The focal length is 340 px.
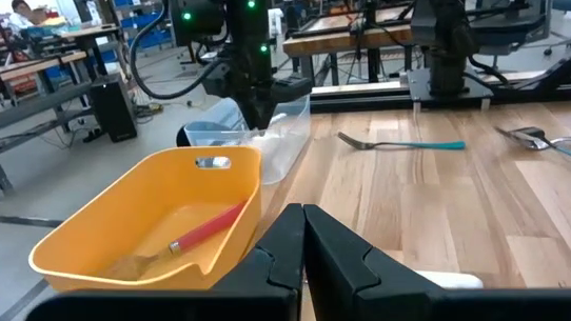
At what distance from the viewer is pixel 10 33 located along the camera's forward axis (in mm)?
3384

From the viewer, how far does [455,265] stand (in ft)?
0.96

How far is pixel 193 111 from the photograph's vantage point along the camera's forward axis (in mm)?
3915

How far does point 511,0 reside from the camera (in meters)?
1.50

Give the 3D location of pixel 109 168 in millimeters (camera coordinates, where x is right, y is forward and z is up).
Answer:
(-1471, 2782, -71)

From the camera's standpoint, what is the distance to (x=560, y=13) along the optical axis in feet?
10.81

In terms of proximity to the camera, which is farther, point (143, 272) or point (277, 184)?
point (277, 184)

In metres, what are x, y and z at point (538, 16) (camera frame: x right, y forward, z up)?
(1.791, 2.453, 1.021)

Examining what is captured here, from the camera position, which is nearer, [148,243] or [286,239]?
[286,239]

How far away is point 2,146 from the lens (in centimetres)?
292.9

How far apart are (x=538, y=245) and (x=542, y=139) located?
0.20 m

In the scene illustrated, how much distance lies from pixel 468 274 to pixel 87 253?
12.87 inches

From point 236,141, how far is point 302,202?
0.11m

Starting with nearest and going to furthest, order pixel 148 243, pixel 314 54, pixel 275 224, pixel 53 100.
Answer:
pixel 275 224, pixel 148 243, pixel 314 54, pixel 53 100

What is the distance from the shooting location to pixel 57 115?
11.550 ft

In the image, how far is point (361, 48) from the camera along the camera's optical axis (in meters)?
1.56

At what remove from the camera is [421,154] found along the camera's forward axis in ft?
1.55

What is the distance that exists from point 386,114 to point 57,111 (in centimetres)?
397.7

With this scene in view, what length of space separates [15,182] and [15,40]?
1.56 metres

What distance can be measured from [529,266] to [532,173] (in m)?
0.16

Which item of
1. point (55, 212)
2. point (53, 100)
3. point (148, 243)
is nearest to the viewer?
point (148, 243)

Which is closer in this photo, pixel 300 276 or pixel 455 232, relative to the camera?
pixel 300 276

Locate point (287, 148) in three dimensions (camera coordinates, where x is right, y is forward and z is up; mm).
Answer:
(2, 476, 16)
